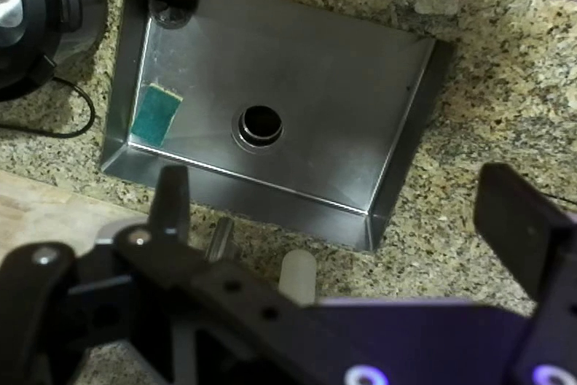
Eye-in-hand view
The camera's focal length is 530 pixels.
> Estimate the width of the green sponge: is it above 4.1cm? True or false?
true
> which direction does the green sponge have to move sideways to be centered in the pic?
right
